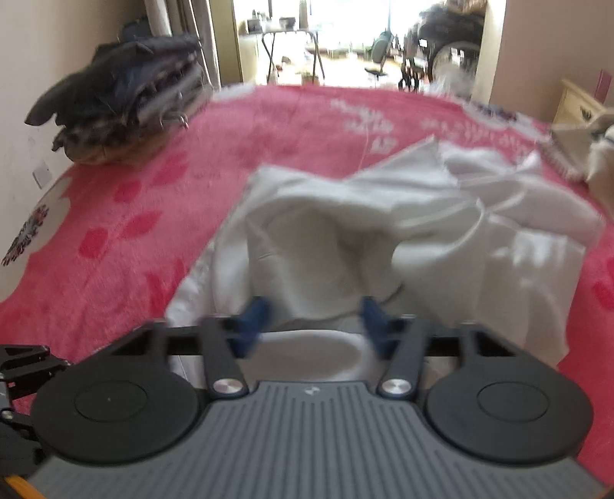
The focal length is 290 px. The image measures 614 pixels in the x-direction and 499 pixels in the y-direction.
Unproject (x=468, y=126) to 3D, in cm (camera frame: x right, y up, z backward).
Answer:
(25.8, 19.6, -39.5)

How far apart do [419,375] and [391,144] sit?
13.45 inches

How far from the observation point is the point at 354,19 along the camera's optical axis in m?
2.163

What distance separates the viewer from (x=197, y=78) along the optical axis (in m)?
0.462

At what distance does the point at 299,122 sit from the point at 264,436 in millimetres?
429

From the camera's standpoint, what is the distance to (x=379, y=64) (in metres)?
1.715

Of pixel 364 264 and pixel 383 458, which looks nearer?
pixel 383 458

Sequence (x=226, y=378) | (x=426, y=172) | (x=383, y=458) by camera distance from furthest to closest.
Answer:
1. (x=426, y=172)
2. (x=226, y=378)
3. (x=383, y=458)

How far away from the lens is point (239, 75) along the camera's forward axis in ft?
5.415

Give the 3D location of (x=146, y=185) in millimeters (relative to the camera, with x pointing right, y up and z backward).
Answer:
(-221, 80, -332)

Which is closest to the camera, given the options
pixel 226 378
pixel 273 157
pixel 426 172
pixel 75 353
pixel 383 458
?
pixel 383 458

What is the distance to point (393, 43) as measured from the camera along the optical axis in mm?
1646

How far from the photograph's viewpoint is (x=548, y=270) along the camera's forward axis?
5.24 inches

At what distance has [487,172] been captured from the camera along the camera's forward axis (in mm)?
286

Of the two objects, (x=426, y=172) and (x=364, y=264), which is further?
(x=426, y=172)

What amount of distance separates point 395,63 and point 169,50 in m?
1.944

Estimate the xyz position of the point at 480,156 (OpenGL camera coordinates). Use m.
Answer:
(0.219, 0.116, -0.315)

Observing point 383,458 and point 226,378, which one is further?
point 226,378

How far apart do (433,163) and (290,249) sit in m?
0.207

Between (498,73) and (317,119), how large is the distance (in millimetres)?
1226

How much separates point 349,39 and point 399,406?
10.246 ft

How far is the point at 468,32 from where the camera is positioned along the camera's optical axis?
1147 millimetres

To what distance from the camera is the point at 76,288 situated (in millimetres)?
218
